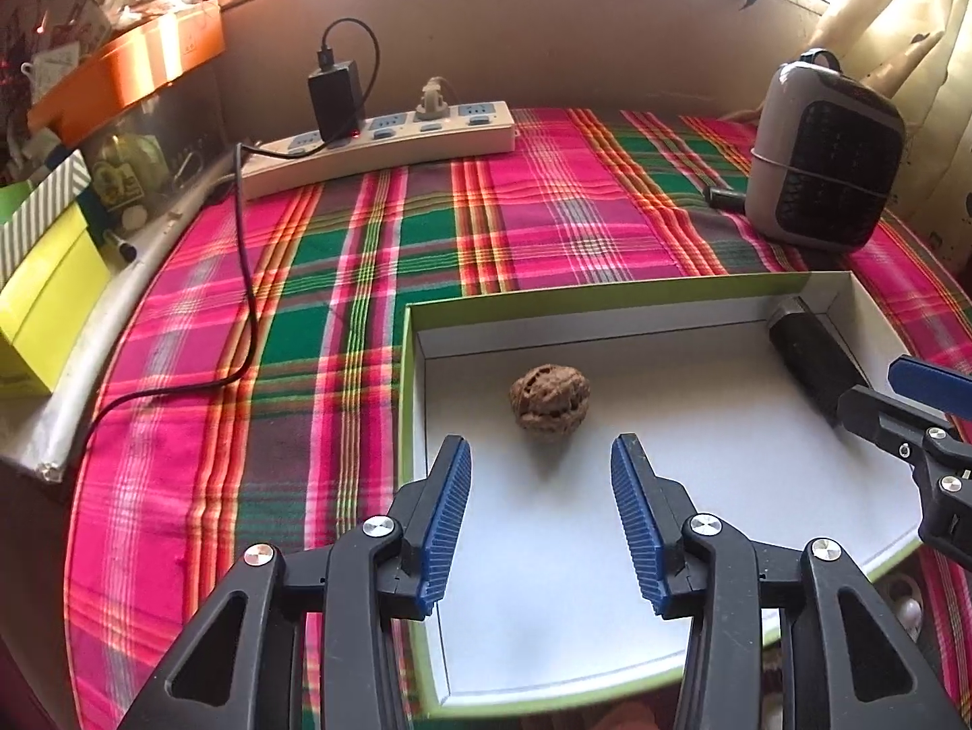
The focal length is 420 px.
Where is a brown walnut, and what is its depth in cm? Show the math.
Position in the image: (551, 399)
Endpoints: (509, 397), (589, 401)
Apparent span = sqrt((589 - 509)^2 + (401 - 397)^2) = 80 px
Real span ≈ 3.0 cm
Distance from the camera = focal length * real span / apparent span = 420 * 3.0 / 80 = 15.8 cm
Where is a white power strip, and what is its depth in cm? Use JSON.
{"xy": [385, 148], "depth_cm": 30.0}
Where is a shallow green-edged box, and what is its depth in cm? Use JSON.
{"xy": [607, 290], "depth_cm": 17.3}
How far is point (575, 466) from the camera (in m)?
0.155
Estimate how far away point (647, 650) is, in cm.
11.0
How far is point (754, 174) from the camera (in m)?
0.237
